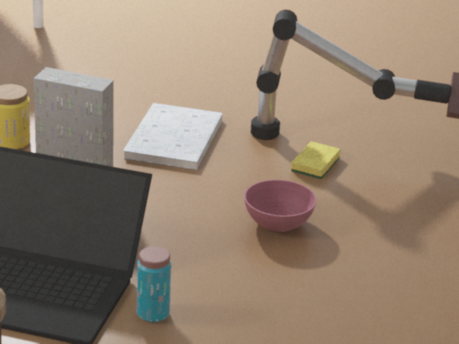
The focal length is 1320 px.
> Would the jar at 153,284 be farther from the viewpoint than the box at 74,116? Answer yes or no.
no
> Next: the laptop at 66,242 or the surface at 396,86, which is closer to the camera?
the laptop at 66,242
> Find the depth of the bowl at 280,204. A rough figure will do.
about 276 cm
